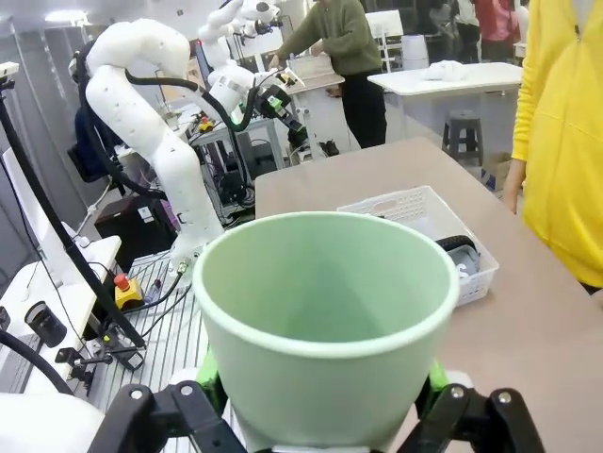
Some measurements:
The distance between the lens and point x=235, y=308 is 12.0 cm.
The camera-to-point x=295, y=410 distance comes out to 7.8 cm.
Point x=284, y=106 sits 89.0 cm from the camera.
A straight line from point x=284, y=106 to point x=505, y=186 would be 63.1 cm long.
